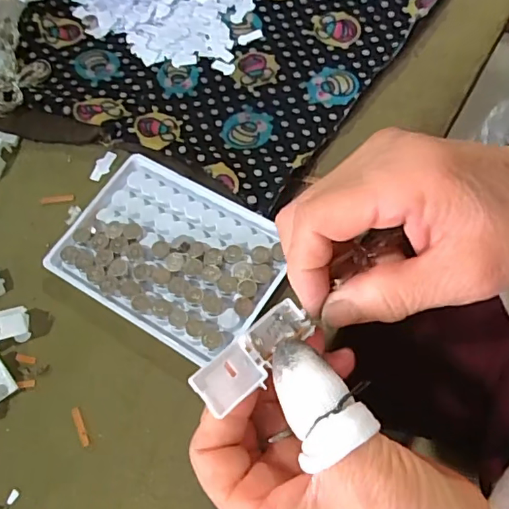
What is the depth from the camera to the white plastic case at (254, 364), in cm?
20.3
